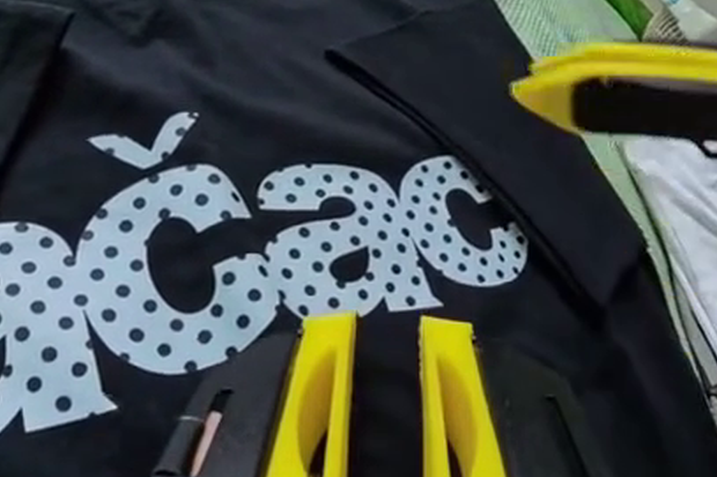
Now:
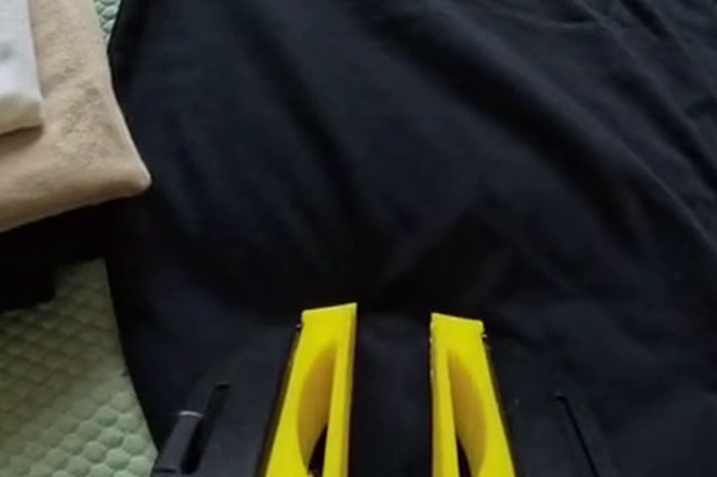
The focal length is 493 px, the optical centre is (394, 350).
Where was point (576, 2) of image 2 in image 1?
out of view
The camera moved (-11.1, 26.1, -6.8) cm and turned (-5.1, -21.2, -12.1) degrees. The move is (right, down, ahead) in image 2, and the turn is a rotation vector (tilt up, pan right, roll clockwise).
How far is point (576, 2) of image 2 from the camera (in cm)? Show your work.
Match in image 1: out of view, so can't triangulate
Estimated depth ≈ 23.0 cm
